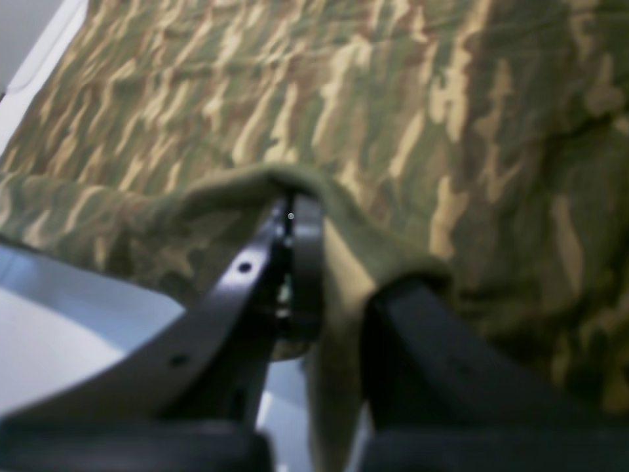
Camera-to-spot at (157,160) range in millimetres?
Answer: 347 mm
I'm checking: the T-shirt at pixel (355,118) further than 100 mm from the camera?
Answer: yes
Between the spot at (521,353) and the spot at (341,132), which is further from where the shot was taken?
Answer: the spot at (341,132)
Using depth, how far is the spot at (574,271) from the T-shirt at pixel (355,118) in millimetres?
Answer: 175 mm
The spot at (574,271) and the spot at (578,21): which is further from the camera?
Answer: the spot at (578,21)
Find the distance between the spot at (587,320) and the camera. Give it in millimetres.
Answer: 176 mm
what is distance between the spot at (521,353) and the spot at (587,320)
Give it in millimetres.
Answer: 35 mm
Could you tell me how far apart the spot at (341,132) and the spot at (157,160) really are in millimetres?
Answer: 186 mm
